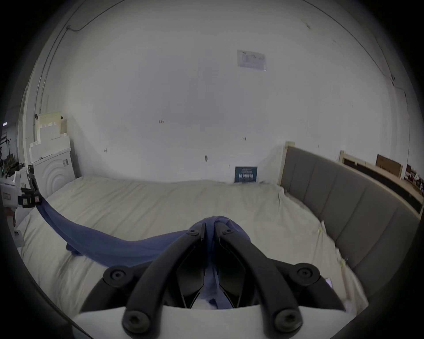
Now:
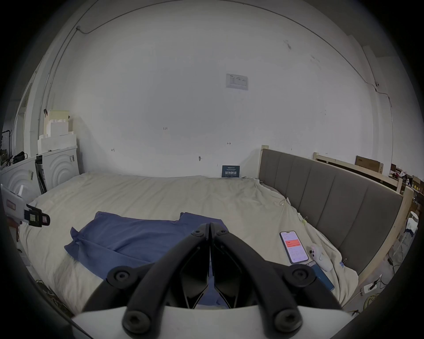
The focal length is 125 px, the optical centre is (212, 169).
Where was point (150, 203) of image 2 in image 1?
[137, 229]
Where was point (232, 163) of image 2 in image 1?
[248, 164]
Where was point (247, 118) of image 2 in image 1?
[266, 106]
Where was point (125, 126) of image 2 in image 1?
[116, 122]
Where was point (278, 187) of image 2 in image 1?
[310, 203]
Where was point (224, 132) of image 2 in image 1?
[237, 125]
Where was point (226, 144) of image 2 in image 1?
[241, 140]
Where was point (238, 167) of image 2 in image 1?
[255, 168]
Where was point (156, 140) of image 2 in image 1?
[151, 137]
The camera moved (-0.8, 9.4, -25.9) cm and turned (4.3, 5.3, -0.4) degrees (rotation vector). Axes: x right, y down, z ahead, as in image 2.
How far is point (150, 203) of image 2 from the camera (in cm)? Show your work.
In image 1: (137, 229)
Lens distortion: too large to triangulate
Estimated depth ≈ 64.2 cm
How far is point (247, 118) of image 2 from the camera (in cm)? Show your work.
In image 1: (266, 106)
Lens distortion: too large to triangulate
Estimated depth ≈ 111.8 cm
